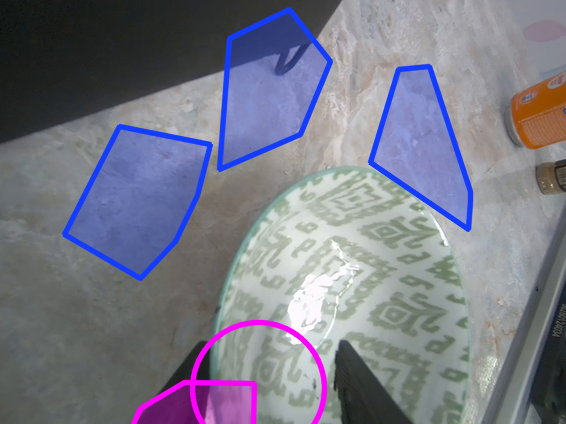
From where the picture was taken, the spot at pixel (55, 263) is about 92 millimetres away.
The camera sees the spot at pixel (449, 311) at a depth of 117 millimetres.
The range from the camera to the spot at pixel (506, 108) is 298 millimetres.
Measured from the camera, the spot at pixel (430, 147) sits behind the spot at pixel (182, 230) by 105 millimetres.
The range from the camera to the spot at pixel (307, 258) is 131 millimetres.
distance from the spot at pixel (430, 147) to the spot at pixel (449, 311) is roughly 152 millimetres
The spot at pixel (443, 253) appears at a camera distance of 116 millimetres.
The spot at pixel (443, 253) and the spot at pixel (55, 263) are 171 millimetres apart.
